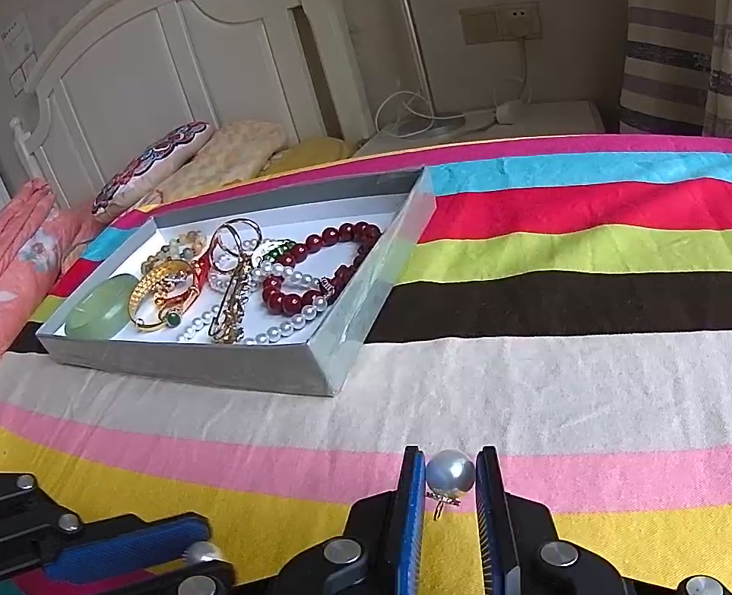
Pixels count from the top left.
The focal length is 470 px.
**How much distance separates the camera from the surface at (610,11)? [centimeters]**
78.2 cm.

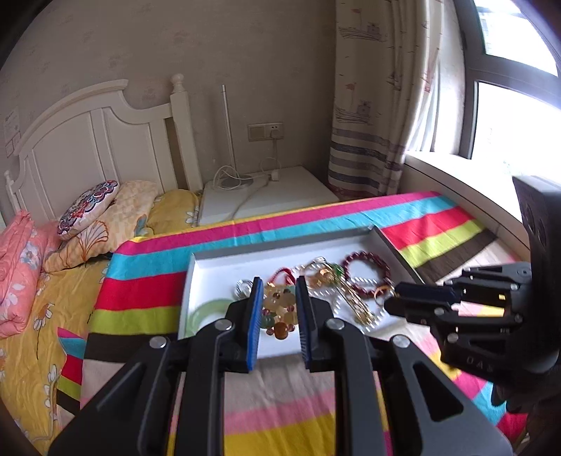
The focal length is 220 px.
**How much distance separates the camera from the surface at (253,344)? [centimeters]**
7.0 cm.

